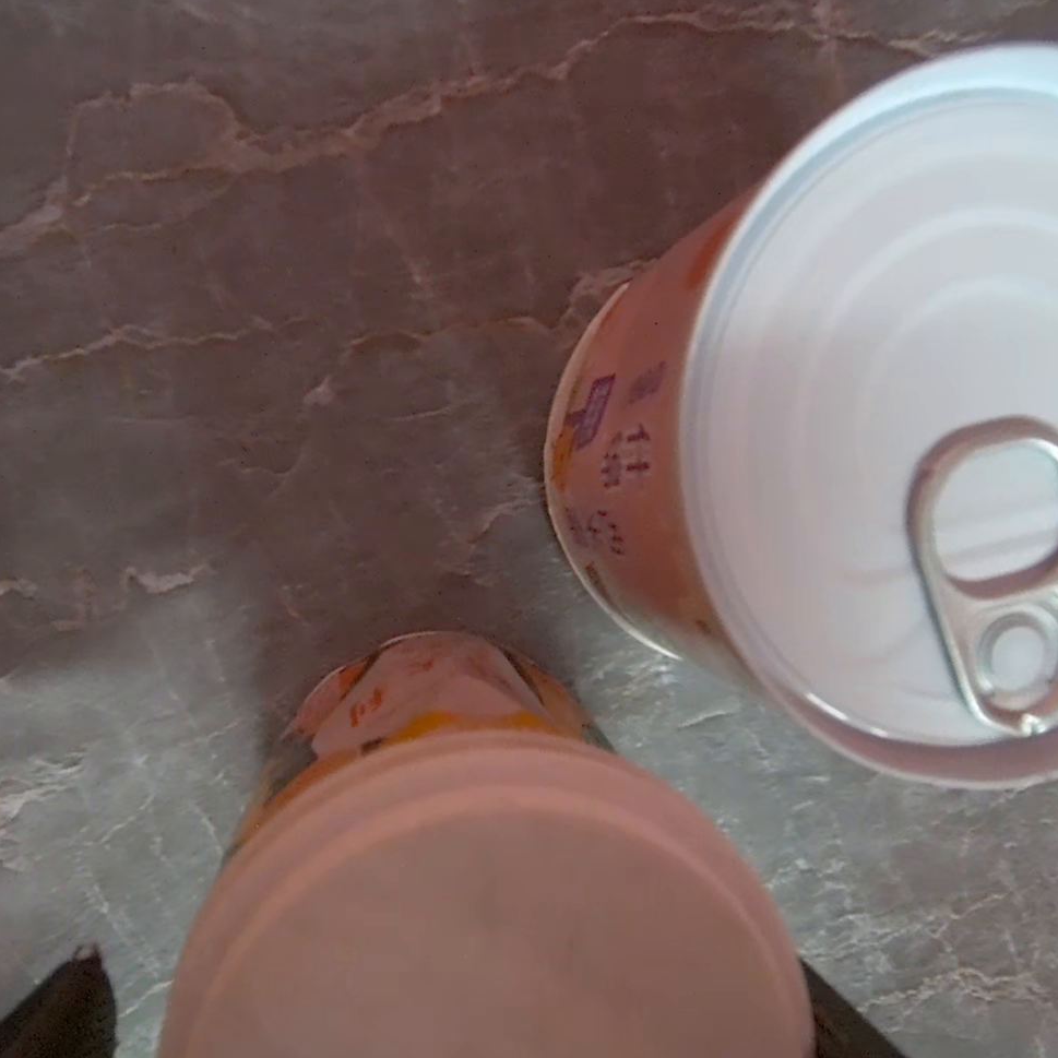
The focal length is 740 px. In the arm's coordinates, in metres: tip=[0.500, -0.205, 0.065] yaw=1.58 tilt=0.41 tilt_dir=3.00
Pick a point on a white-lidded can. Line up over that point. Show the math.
White-lidded can: pixel (939, 444)
Going straight down, the gripper lands at: (426, 989)
Gap right in the image ≈ 0.057 m
Gap up in the image ≈ 0.064 m
Image right, in the arm's axes = (cos(yaw), sin(yaw)) = (cos(1.58), sin(1.58)) = (-0.009, 1.000)
Image up, in the arm's axes = (-sin(yaw), cos(yaw)) = (-1.000, -0.009)
Move = gap right × image right + gap up × image up = 0.057 × (-0.009, 1.000) + 0.064 × (-1.000, -0.009) = (-0.065, 0.056) m
Goal = tip + move = (0.500, -0.205) + (-0.065, 0.056) = (0.435, -0.149) m
Length of the move = √((-0.065)² + 0.056²) = 0.086 m
Lined up before the move (within 0.02 m)? 0.086 ≥ 0.02, so no
